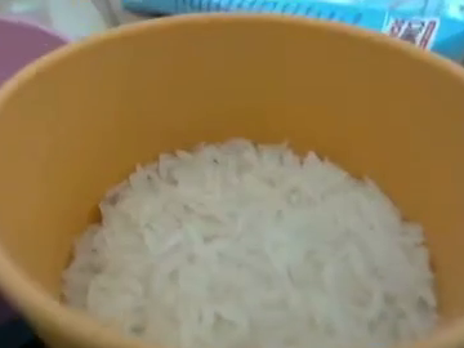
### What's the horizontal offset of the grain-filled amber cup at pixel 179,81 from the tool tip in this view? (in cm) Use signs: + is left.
+1.5

